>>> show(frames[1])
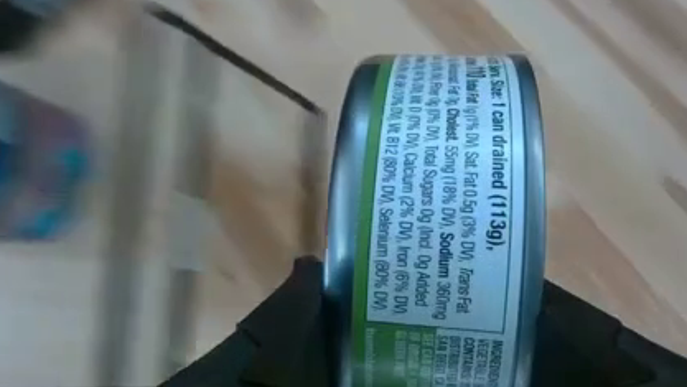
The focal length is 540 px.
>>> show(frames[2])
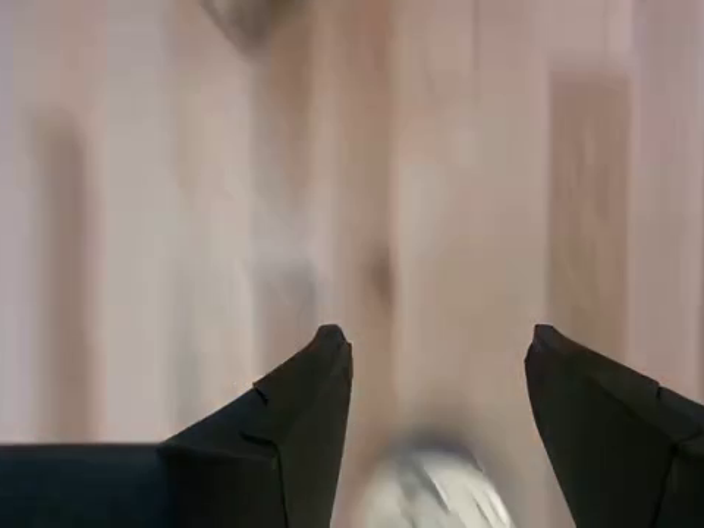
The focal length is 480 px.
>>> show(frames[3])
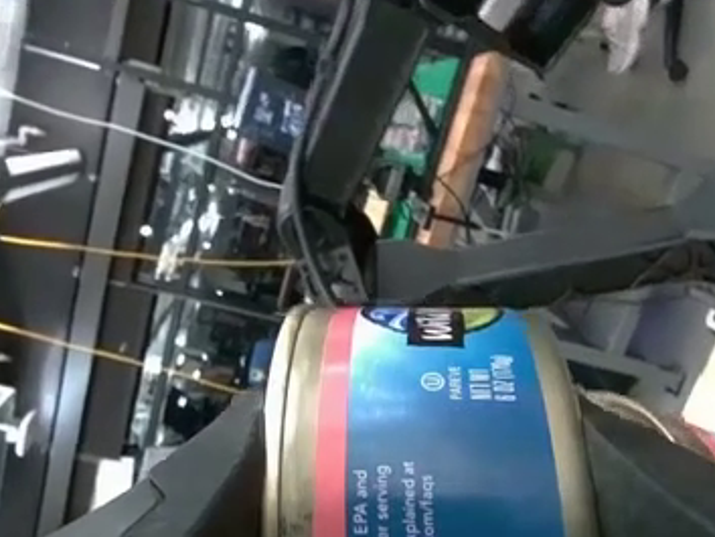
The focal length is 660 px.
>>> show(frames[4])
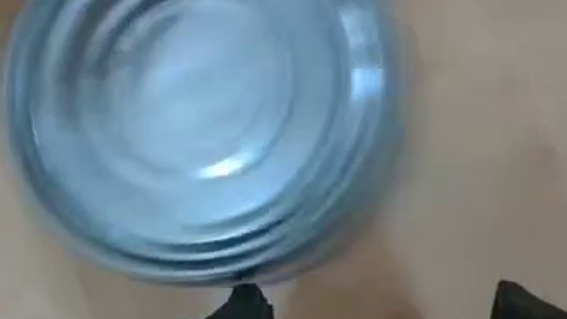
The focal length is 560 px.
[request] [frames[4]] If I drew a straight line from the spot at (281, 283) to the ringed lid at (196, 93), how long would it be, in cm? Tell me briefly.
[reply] Around 5.1 cm.
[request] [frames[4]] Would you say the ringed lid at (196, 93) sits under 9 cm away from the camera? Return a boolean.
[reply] false
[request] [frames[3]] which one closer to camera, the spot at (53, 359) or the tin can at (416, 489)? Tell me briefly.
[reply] The tin can at (416, 489), by the look of it.
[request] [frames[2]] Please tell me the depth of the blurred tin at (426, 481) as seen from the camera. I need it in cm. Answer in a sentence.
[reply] I'd estimate 27.4 cm.
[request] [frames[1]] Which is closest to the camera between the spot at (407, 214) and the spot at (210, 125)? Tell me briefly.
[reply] Looks like the spot at (407, 214).
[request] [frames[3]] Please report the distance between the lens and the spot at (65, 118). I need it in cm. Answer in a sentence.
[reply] I'd say 381.1 cm.
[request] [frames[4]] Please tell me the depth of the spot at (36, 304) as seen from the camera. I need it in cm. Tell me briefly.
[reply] Around 14.4 cm.
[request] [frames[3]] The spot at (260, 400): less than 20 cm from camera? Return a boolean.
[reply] true
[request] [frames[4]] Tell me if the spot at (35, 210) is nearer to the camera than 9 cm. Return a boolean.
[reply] false
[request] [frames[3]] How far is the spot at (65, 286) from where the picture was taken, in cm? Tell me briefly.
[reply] 399.5 cm or so.
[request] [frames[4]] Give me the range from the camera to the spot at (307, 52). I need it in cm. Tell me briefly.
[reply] 13.6 cm from the camera.
